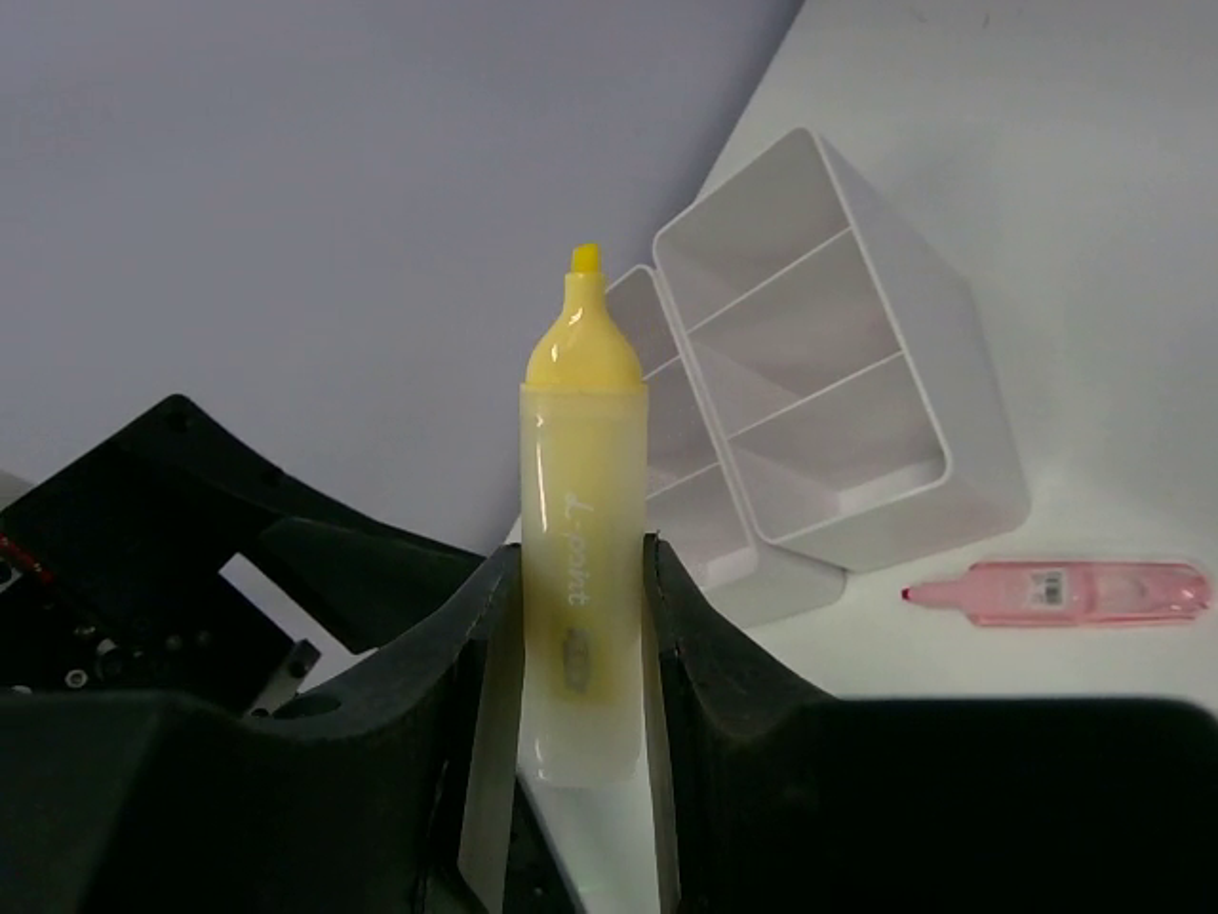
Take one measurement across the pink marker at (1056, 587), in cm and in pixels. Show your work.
True span ≈ 2.4 cm
Endpoints: (1056, 562), (1056, 625)
Apparent span = 625 - 562 = 63 px
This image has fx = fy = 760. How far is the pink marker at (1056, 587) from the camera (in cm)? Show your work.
Distance = focal length · true span / apparent span = 760 · 2.4 / 63 = 29.0 cm
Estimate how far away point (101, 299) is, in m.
0.473
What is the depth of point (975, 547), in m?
0.334
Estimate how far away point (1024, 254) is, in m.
0.357
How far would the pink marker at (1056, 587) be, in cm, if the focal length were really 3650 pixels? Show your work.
Distance = focal length · true span / apparent span = 3650 · 2.4 / 63 = 139.0 cm
